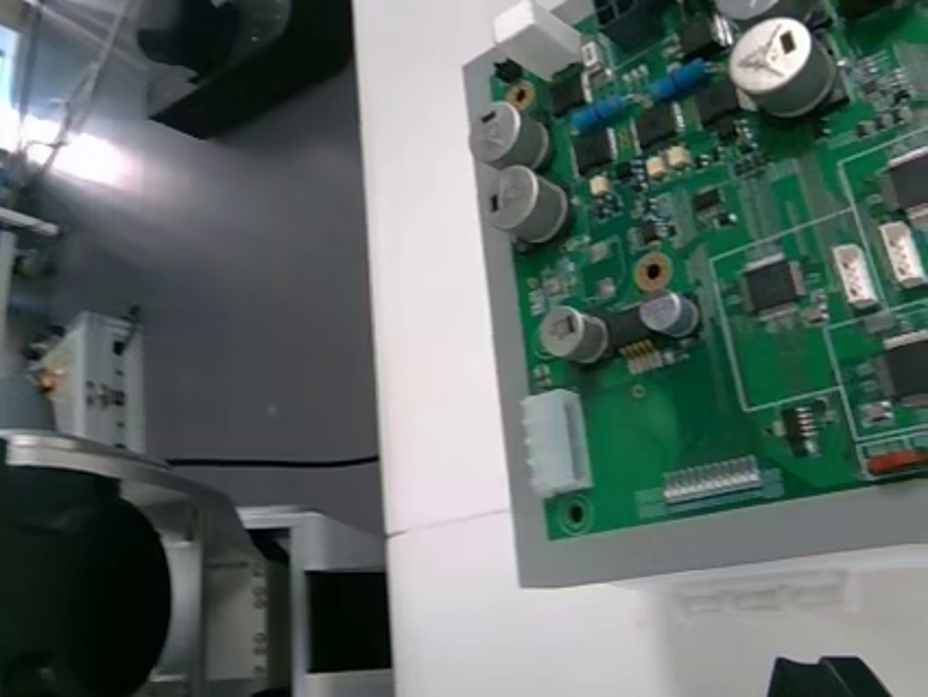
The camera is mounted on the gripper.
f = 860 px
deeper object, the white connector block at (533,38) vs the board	the white connector block
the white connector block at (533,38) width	0.6 inches
